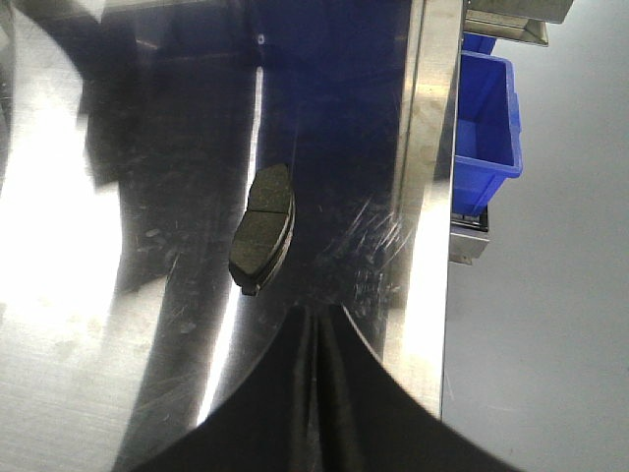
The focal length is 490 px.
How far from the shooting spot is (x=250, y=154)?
0.403m

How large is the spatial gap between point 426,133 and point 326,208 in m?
0.113

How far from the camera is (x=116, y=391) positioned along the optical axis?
0.294 m

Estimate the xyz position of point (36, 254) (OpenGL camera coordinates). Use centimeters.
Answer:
(-20.1, -2.5, -35.6)

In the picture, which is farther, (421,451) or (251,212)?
(251,212)

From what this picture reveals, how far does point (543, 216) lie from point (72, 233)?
47.84 inches

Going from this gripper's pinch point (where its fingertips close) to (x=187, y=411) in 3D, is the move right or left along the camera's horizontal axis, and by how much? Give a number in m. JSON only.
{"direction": "left", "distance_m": 0.074}

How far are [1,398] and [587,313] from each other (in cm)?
117.9

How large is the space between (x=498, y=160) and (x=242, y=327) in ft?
3.028

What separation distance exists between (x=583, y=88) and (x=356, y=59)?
4.489 ft

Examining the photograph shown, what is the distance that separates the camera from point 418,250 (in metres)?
0.341

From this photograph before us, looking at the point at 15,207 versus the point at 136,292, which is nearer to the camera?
the point at 136,292

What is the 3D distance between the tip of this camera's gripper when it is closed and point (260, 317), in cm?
20.4

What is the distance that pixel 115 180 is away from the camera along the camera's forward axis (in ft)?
1.298

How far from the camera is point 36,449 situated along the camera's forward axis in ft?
0.912

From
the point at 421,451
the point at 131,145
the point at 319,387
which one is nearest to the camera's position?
the point at 421,451

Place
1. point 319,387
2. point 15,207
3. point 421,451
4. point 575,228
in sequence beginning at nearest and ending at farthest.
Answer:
point 421,451 < point 319,387 < point 15,207 < point 575,228

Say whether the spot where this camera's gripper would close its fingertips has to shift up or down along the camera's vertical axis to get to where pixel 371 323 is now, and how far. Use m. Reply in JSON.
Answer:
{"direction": "down", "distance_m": 0.036}

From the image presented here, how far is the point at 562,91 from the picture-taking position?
1.542 m

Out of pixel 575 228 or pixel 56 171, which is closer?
pixel 56 171

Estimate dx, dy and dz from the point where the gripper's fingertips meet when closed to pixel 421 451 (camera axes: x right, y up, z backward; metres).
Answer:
(0.013, 0.001, 0.059)

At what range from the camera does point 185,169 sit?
0.398 m

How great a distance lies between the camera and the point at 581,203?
1.302 meters

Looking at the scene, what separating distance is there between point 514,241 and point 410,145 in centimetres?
97.3

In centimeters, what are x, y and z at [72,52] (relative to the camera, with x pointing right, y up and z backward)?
(-25.2, 17.4, -51.0)

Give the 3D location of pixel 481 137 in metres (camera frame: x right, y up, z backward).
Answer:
(0.427, 0.212, -1.248)

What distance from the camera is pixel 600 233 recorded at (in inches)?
49.06
